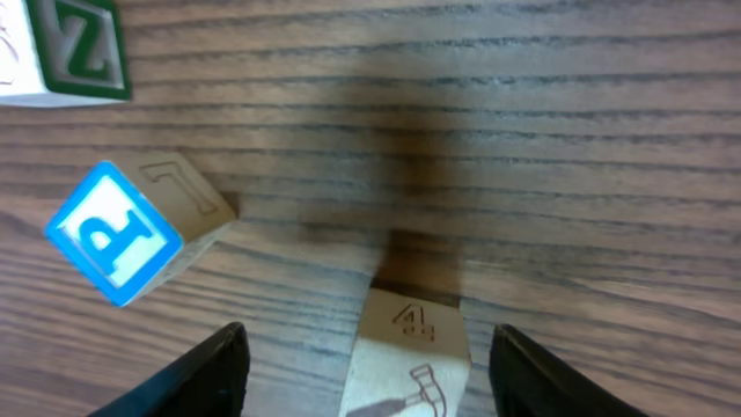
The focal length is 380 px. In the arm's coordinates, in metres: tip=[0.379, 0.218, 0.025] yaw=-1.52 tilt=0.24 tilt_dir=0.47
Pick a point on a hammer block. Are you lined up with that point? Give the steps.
Hammer block: at (412, 346)
Going straight down, the gripper lands at: (366, 344)
Gap right in the image ≈ 0.011 m
Gap up in the image ≈ 0.000 m
Image right, in the arm's axes = (cos(yaw), sin(yaw)) = (cos(-1.52), sin(-1.52)) = (0.051, -0.999)
Image up, in the arm's axes = (-sin(yaw), cos(yaw)) = (0.999, 0.051)
Move = gap right * image right + gap up * image up = 0.011 * (0.051, -0.999) + 0.000 * (0.999, 0.051) = (0.001, -0.011) m
Target = tip + move = (0.379, 0.218) + (0.001, -0.011) = (0.380, 0.207) m
Length of the move = sqrt(0.001^2 + (-0.011)^2) = 0.011 m
Lined up (within 0.02 m)? 0.011 < 0.02, so yes
